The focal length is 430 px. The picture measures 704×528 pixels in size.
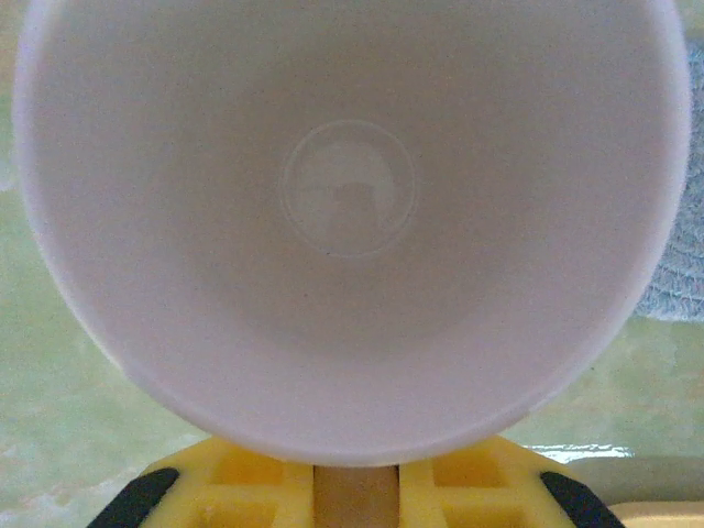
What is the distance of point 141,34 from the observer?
66mm

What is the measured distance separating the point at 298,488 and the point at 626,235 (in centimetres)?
5.5

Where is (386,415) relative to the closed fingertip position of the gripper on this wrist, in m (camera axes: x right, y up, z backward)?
(0.004, 0.009, 0.035)

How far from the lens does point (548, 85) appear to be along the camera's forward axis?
70 millimetres

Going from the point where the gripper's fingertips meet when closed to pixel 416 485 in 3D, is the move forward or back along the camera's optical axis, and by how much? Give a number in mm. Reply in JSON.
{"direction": "back", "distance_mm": 35}

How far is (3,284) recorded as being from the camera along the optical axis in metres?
0.17

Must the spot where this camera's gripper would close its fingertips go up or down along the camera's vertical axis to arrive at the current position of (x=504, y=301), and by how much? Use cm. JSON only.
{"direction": "up", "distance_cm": 2.3}

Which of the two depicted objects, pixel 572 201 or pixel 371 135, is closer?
pixel 572 201

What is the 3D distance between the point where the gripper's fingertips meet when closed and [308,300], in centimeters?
2.5

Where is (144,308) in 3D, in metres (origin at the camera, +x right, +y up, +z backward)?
(-0.030, -0.006, -0.062)

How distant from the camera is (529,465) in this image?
65mm

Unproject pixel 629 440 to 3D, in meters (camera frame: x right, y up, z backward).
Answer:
(0.115, -0.073, -0.177)

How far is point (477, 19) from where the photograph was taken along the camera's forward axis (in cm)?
7.4

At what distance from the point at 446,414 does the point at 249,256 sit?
2.35 inches

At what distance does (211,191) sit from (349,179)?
6.4cm

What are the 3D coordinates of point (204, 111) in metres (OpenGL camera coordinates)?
(-0.031, 0.032, -0.090)

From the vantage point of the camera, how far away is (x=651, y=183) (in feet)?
0.17

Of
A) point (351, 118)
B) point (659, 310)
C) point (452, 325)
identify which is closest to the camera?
point (452, 325)

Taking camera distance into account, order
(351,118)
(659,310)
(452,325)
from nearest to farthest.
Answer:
(452,325) → (351,118) → (659,310)

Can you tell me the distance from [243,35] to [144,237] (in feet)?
0.14

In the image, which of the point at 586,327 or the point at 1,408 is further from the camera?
the point at 1,408

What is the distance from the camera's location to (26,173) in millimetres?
55

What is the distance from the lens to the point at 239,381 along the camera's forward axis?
0.203ft

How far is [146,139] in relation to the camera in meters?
0.07

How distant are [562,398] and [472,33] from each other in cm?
15.1

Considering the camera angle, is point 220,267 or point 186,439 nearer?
point 220,267
